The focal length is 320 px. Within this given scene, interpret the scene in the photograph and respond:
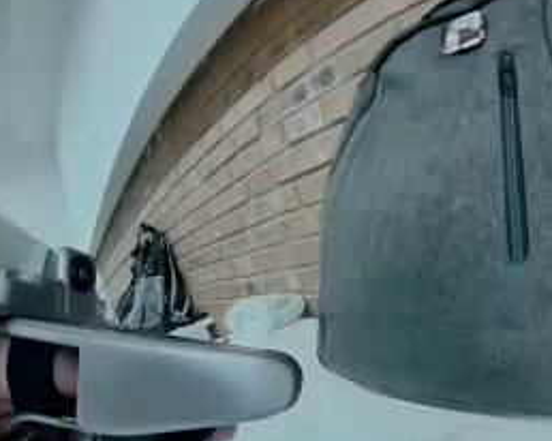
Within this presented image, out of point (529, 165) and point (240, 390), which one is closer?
point (240, 390)

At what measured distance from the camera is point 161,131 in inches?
49.69

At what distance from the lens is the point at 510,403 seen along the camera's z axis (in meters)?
0.146

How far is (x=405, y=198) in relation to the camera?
231mm

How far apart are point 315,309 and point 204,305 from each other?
2.243ft

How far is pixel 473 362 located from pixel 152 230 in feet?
4.720

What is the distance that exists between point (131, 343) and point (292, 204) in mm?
610

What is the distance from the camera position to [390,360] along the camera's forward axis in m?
0.228

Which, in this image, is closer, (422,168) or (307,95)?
(422,168)

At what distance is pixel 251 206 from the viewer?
0.842m

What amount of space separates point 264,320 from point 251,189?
1.018 feet

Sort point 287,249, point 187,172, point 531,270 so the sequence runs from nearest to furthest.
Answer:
1. point 531,270
2. point 287,249
3. point 187,172

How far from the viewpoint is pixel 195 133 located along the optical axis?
103.0 cm

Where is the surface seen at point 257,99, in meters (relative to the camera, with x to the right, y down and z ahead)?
(-0.047, -0.255, 0.751)

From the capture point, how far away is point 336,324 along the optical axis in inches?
11.07

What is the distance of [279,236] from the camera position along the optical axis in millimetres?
766

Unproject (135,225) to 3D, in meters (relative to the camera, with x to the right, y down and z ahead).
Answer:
(-0.743, 0.002, 1.874)

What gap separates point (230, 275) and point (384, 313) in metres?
0.829

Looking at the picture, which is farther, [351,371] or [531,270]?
[351,371]

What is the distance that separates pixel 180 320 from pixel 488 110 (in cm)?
130.8

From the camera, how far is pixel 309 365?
432mm

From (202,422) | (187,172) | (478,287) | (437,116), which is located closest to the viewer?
(202,422)

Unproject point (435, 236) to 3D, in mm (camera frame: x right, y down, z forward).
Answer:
(101, 6, 198)
